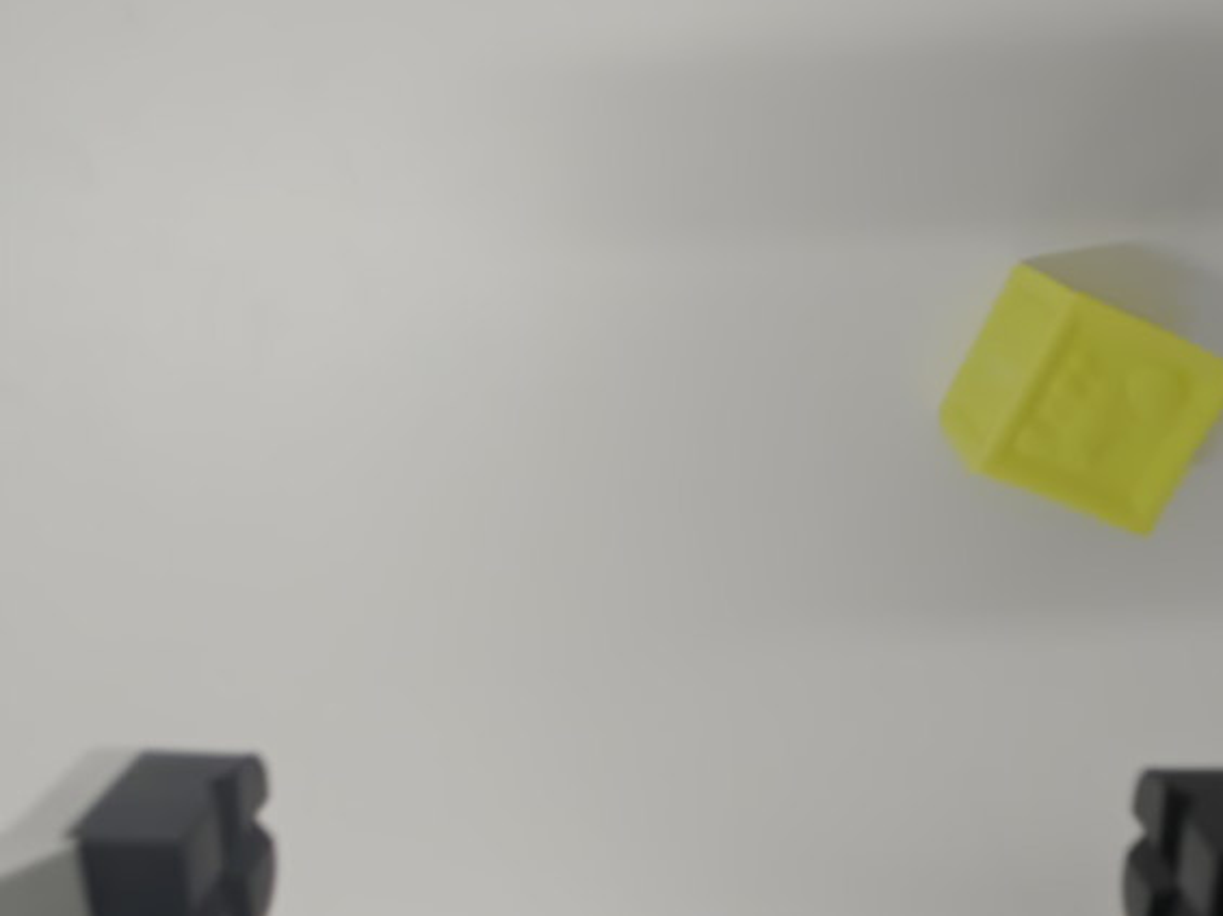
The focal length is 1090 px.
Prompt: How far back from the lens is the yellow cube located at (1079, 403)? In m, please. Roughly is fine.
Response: 0.30 m

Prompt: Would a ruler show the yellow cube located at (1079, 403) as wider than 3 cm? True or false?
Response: true

